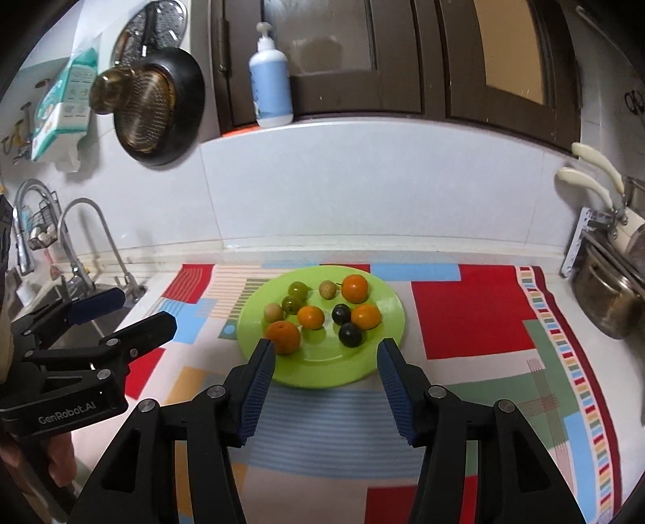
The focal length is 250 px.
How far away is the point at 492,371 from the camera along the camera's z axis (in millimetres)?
238

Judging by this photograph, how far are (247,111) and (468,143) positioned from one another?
1.225 ft

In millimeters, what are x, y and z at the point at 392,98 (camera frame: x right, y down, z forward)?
(110, -295, 323)

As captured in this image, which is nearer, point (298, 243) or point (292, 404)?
point (292, 404)

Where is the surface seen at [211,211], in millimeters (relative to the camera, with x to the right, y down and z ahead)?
(-210, -121, 409)

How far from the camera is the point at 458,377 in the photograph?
0.241 m

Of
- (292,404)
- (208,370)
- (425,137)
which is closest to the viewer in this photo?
(292,404)

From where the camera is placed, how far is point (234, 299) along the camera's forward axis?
0.390m

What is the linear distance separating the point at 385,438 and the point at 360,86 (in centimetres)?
48.5

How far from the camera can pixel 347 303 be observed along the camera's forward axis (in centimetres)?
35.6

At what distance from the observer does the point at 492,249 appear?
375 mm

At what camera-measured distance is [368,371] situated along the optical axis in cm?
24.5

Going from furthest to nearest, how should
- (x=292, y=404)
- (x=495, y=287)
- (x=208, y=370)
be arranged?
1. (x=495, y=287)
2. (x=208, y=370)
3. (x=292, y=404)

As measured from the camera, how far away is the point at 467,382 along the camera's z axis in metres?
0.234

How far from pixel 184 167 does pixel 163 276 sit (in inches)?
9.96

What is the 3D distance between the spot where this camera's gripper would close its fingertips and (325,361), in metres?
0.159

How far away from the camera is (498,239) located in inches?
14.71

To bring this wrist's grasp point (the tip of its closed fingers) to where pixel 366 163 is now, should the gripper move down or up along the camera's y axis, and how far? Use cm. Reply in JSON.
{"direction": "up", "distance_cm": 20.5}

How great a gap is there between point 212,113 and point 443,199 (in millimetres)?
428

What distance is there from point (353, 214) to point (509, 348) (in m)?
0.312

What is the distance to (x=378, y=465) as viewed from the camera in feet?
0.578

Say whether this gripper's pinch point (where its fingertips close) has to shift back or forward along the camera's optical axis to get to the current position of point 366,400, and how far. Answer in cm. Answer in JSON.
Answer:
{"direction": "forward", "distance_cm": 10.7}

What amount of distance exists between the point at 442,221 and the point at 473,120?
0.665 feet

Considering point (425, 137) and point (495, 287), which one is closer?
point (425, 137)

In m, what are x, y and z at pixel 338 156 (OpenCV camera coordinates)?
(0.018, -0.177, 0.335)

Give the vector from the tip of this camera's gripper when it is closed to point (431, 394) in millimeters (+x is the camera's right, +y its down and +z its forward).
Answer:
(35, 4, -56)
